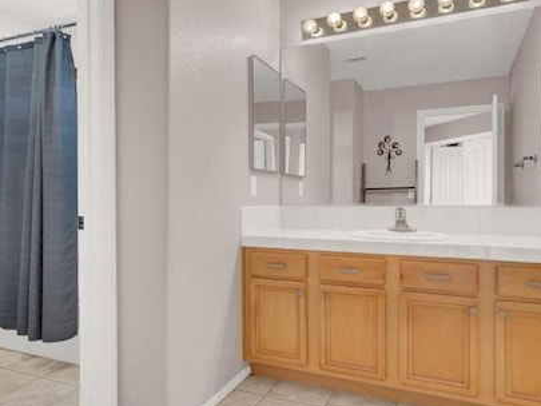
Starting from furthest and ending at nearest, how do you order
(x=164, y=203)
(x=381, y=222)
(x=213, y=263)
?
(x=381, y=222) → (x=213, y=263) → (x=164, y=203)

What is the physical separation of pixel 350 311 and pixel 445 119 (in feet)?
4.26

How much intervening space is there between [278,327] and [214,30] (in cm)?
162

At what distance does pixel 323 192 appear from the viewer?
9.17 ft

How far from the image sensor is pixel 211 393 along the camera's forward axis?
6.86 ft

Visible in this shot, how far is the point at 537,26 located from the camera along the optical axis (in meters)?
2.29

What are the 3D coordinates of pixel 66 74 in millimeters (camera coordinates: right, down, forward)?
(-1216, -768, 2452)

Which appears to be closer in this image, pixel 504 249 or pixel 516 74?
pixel 504 249

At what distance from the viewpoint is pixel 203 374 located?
202 cm

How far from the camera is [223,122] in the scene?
2.21m

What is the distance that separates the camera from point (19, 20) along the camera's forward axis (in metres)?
3.08

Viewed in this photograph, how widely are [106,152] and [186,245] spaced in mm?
525

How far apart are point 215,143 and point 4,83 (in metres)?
1.58

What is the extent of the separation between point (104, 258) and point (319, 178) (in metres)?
1.52

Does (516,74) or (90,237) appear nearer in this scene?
(90,237)

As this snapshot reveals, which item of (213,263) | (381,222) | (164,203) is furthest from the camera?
(381,222)

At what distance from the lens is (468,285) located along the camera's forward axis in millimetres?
1909

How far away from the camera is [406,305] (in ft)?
6.61

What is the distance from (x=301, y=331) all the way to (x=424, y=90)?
162 centimetres

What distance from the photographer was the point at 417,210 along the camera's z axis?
255 cm

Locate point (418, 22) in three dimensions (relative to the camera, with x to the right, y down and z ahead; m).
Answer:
(0.90, -1.10, 2.52)

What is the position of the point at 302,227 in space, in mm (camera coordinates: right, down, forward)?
(217, 166, 2820)

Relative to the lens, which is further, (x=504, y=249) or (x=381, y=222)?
(x=381, y=222)
